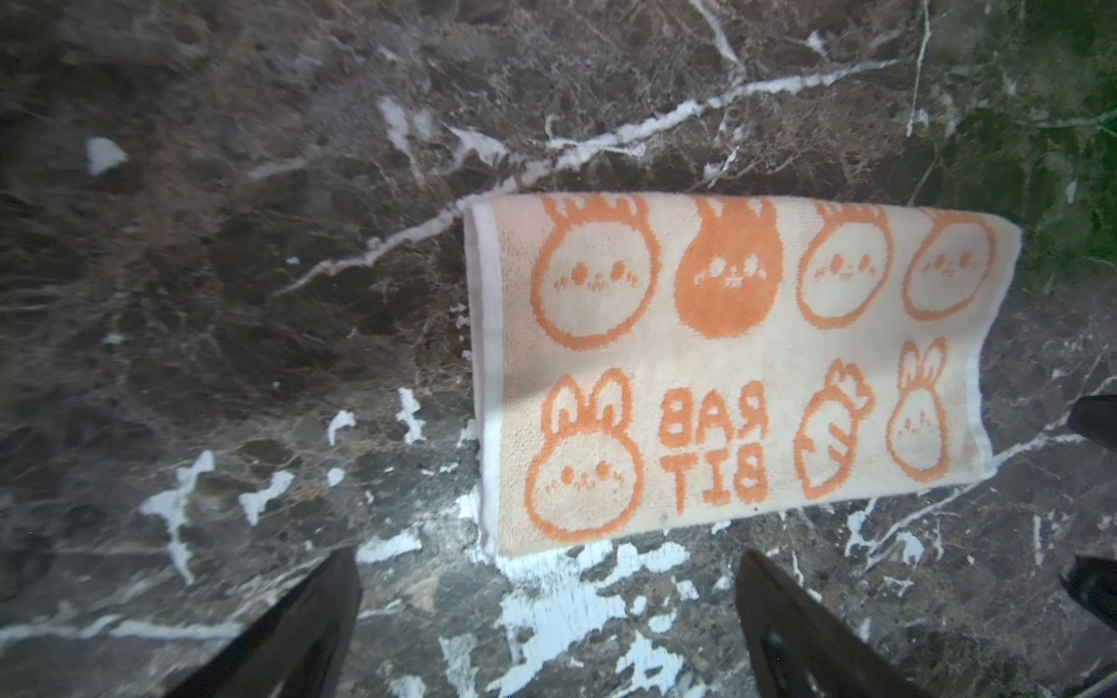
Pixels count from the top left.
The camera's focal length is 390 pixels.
**Is less or more of the orange bunny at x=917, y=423 found on the photo's right half than on its left half?
1) more
2) less**
1)

**If the goal is to get the orange bunny nearer the photo's vertical midline, should I tap its right or left side?
1) right
2) left**
1)

